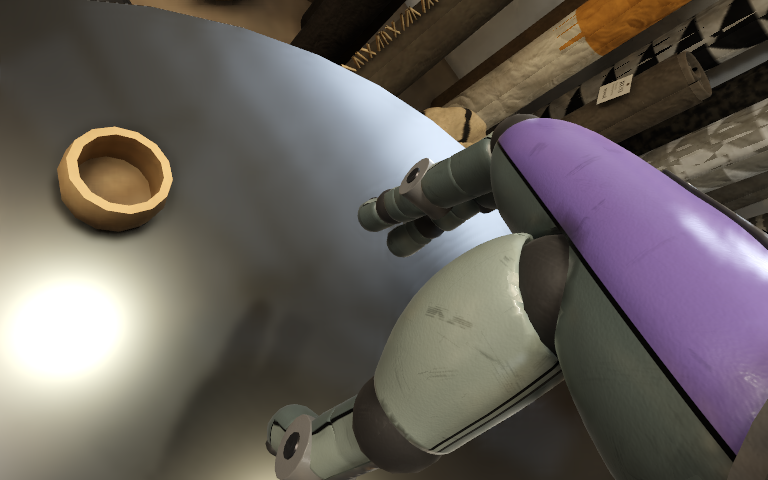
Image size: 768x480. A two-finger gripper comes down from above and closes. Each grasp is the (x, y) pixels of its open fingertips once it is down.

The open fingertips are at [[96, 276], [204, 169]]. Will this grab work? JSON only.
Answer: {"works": false, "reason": "slips"}

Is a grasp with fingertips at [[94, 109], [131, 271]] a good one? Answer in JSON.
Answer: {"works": true}

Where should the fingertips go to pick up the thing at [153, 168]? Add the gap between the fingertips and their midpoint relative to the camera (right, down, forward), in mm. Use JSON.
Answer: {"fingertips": [[35, 152], [182, 216]], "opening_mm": 68, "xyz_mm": [-132, -26, 234]}

